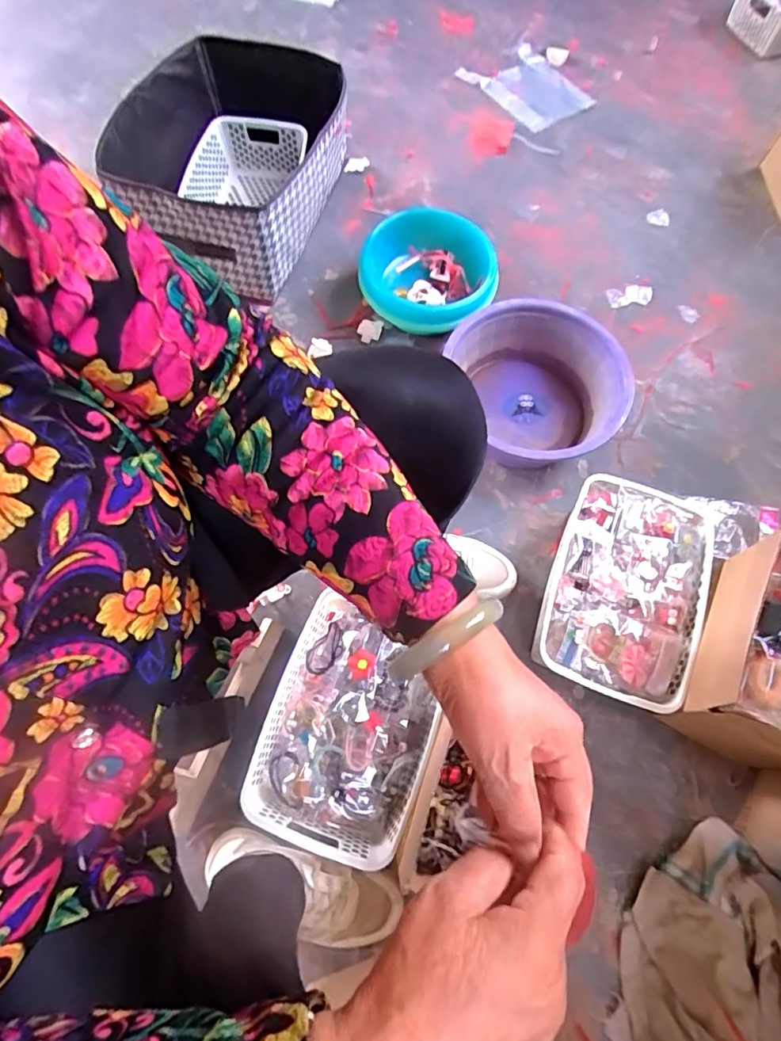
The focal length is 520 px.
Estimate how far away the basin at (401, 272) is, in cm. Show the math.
Edge pixels: (357, 272), (498, 272)
True size ≈ 25.4 cm
Apparent size = 498 - 357 = 141 px
Depth = focal length * true size / apparent size = 520 * 25.4 / 141 = 93.7 cm
